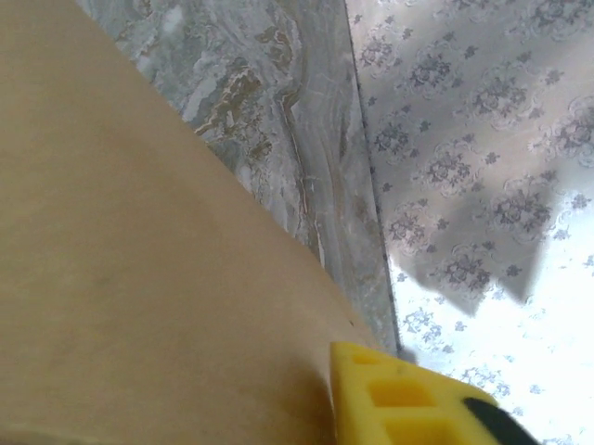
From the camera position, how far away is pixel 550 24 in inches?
12.88

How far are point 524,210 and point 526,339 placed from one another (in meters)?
0.13

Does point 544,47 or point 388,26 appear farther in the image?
point 388,26

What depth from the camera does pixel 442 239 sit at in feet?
1.36

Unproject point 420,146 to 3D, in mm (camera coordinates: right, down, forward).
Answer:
(145, -90, 427)

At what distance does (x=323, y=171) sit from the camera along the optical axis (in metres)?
0.41

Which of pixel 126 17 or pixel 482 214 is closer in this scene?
pixel 126 17

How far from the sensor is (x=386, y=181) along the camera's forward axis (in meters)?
0.46

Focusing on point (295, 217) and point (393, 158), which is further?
point (393, 158)

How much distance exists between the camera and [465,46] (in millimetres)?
384

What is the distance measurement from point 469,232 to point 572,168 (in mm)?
110

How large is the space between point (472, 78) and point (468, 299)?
23.8 centimetres

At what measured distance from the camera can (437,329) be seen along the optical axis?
16.65 inches

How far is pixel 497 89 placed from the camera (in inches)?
14.29

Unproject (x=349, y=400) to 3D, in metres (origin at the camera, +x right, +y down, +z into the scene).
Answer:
(0.009, 0.031, 0.063)

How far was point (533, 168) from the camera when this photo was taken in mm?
343

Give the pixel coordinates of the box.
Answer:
[140, 278]

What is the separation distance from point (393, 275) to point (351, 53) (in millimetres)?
302
